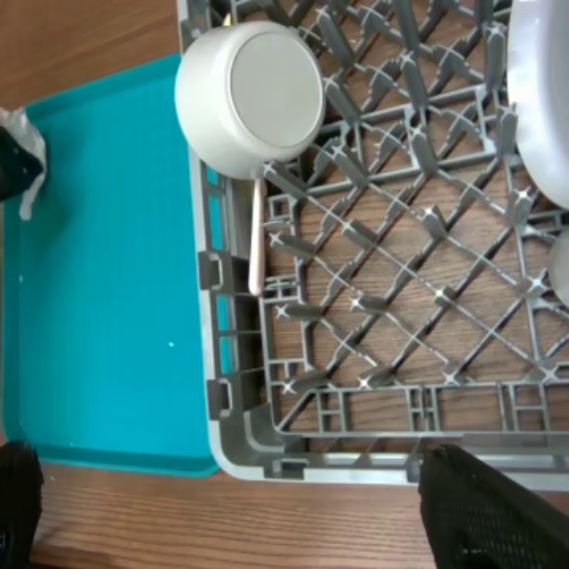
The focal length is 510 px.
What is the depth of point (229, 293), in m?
0.407
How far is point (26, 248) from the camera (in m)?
0.610
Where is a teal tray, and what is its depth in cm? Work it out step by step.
Pixel: (101, 340)
Edges: (77, 87), (111, 468)
Size in pixels = √((111 − 77)² + (468 − 87)²) = 383 px
True size ≈ 41.5 cm
Depth = focal length × true size / size in pixels = 510 × 41.5 / 383 = 55.3 cm
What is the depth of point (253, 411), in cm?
41.3
